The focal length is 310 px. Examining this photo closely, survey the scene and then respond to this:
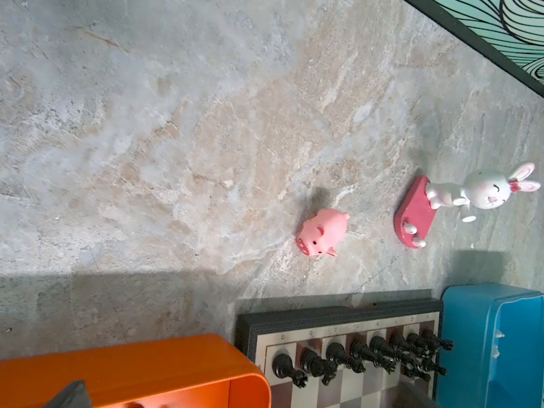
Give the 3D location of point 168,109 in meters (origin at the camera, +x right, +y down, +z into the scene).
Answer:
(-0.073, -0.061, 0.215)

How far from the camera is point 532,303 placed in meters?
0.51

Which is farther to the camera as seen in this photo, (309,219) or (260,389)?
(309,219)

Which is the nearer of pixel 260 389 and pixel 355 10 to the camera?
pixel 260 389

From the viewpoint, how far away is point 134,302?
204 mm

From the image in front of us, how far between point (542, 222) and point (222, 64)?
2.227ft

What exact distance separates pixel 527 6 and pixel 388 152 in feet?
0.97

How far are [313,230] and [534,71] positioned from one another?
59.6 centimetres

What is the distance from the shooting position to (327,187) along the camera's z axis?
0.31 metres

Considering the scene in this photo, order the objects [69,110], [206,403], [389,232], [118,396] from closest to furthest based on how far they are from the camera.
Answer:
[118,396], [69,110], [206,403], [389,232]

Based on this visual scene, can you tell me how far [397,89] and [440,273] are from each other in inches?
8.99

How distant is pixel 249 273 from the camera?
259 mm

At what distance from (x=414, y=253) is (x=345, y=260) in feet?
0.39

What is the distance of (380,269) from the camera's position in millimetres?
360

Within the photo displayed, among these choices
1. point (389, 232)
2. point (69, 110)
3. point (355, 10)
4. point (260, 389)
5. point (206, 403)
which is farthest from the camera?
point (389, 232)

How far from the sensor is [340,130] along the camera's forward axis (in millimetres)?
316

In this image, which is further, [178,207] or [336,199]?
[336,199]

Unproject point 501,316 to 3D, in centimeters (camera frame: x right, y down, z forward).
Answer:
(36.3, 16.9, 53.9)

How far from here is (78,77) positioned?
0.599 feet

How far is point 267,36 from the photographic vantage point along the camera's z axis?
0.26m

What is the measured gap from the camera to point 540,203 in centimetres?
62.9

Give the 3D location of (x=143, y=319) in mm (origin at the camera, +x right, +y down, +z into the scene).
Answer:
(-89, 75, 208)

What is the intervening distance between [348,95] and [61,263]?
0.28 metres
